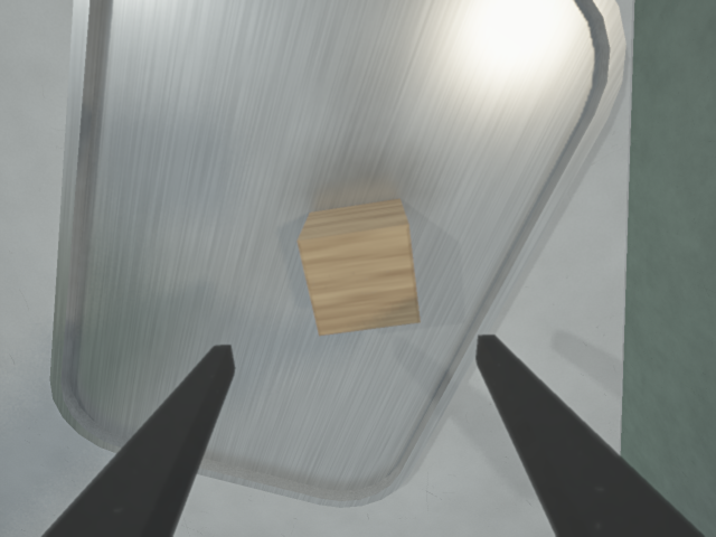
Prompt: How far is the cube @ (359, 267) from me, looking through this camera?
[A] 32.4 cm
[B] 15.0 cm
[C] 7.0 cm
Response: [B] 15.0 cm

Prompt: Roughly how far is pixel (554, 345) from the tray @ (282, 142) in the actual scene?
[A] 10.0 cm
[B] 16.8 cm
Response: [B] 16.8 cm

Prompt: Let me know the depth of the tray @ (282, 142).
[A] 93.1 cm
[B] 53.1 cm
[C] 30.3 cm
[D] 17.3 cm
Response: [D] 17.3 cm

